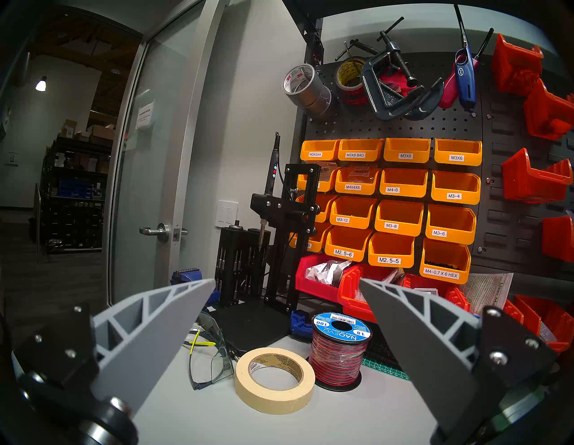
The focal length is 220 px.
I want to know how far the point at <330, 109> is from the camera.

55.6cm

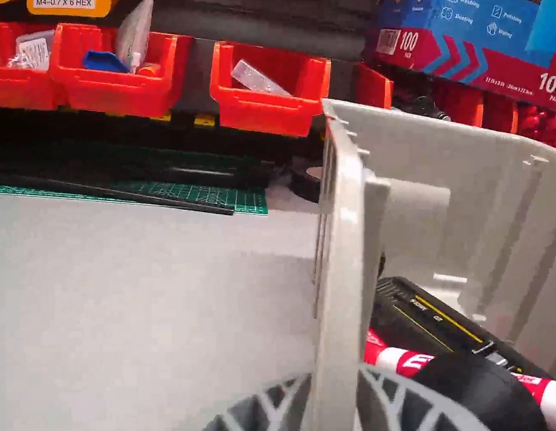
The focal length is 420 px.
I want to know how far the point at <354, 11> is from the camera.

52.9cm

